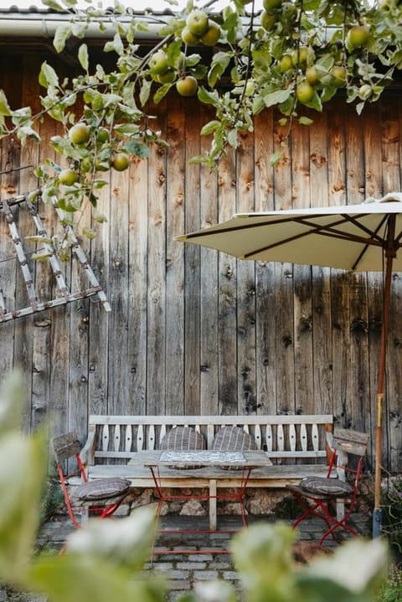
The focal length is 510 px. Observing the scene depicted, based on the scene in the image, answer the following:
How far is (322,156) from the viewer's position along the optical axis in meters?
4.59

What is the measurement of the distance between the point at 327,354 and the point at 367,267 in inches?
32.1

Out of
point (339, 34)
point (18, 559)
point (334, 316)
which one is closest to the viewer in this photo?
point (18, 559)

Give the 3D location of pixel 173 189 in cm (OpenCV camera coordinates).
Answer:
(-24, -98, 450)

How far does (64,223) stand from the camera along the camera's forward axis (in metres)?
1.51

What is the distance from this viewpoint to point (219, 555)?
3.35 meters

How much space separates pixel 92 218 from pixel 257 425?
228cm

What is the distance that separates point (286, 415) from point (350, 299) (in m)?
1.15

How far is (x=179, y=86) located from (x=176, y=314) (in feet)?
10.0

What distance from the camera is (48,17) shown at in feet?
12.3

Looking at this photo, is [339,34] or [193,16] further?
[339,34]

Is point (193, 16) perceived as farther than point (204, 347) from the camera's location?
No

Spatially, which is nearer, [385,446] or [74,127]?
[74,127]

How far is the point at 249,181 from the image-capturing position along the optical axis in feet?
14.9

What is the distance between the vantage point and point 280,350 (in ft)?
14.4

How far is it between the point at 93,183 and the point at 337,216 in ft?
7.49

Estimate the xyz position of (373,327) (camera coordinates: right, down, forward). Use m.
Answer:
(1.50, 0.23, 4.45)

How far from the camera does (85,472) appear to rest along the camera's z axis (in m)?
3.94

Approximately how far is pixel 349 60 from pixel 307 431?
3.43m

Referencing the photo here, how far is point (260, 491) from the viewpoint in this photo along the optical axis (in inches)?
166

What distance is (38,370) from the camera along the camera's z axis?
14.1ft

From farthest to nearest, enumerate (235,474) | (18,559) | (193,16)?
(235,474)
(193,16)
(18,559)

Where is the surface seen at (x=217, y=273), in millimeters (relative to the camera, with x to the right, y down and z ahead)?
(141, -235, 4426)
